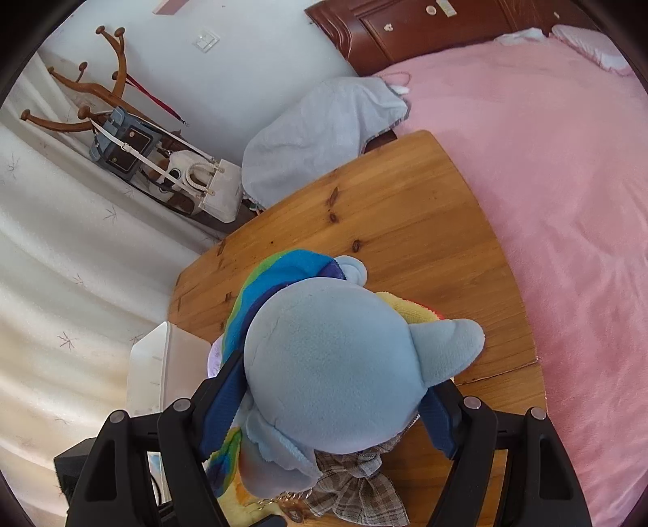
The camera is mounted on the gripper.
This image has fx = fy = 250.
Input: If you measured from the camera, would the spot at x=155, y=152 or the spot at x=423, y=375 be closer? Use a full sentence.
Output: Between the spot at x=423, y=375 and the spot at x=155, y=152, the nearer to the camera turns out to be the spot at x=423, y=375.
Input: If you measured from the camera, would the spot at x=239, y=446 or the spot at x=270, y=125 be closer? Use a full sentence.
Output: Between the spot at x=270, y=125 and the spot at x=239, y=446, the nearer to the camera turns out to be the spot at x=239, y=446.
Input: If you measured from the camera, would the spot at x=254, y=200 or the spot at x=305, y=349 be closer? Use a full sentence.
Output: Between the spot at x=305, y=349 and the spot at x=254, y=200, the nearer to the camera turns out to be the spot at x=305, y=349.
